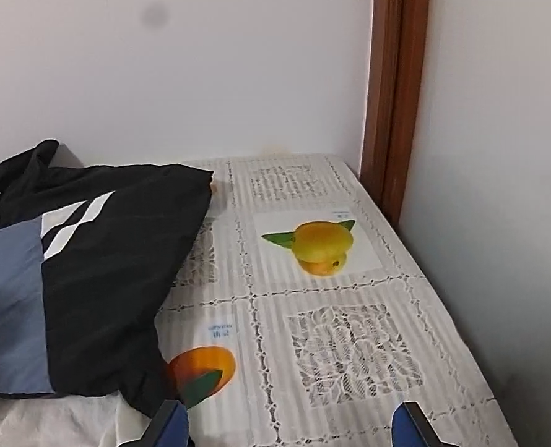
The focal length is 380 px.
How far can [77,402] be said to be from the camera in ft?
0.625

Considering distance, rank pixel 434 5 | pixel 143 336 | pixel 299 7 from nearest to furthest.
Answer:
pixel 143 336 → pixel 434 5 → pixel 299 7

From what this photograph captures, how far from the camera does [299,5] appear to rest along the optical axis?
0.426m

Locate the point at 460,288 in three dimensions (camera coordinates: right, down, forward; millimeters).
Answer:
(201, 63, 377)

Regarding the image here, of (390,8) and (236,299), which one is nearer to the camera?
(236,299)

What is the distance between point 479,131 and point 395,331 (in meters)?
0.223

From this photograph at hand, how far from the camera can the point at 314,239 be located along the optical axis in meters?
0.328

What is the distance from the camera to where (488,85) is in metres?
0.306

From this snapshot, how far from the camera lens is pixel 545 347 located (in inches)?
10.01

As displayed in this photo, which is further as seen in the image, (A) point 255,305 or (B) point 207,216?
(B) point 207,216

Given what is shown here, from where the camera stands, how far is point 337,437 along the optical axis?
0.583 feet

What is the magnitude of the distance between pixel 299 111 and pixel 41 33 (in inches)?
14.22

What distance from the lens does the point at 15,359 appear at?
0.200m

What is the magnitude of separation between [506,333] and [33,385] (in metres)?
0.390

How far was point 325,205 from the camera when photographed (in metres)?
0.379

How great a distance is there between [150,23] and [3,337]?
379 mm

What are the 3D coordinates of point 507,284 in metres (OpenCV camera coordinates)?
(0.217, 0.047, 0.309)

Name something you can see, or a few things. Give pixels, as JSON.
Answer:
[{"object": "white lace tablecloth", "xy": [345, 346]}]
